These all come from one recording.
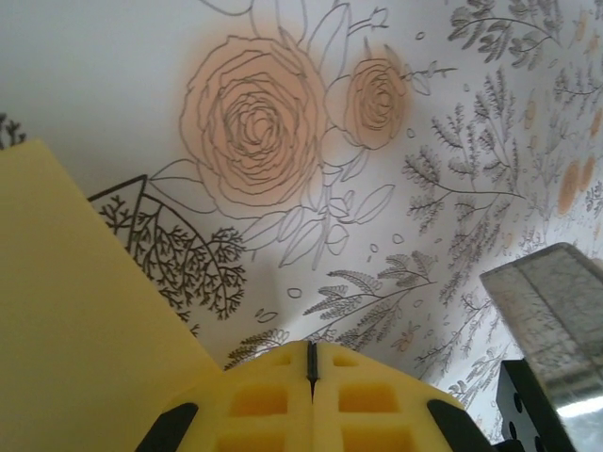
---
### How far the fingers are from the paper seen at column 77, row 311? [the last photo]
5.5 centimetres

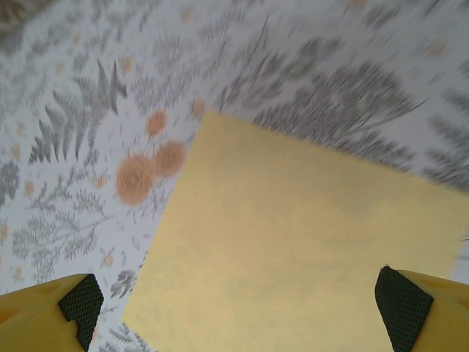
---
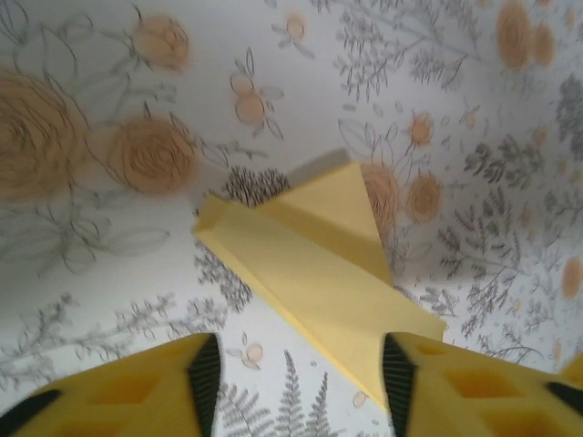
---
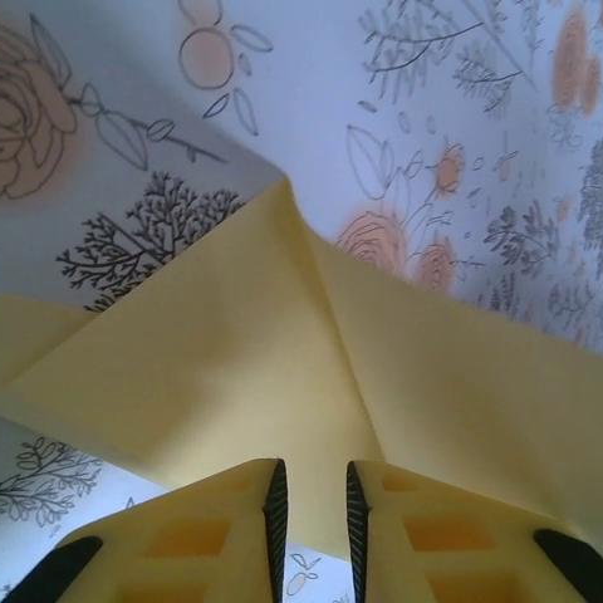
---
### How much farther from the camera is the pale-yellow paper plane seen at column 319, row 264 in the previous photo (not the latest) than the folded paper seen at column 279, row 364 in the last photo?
3.9 centimetres

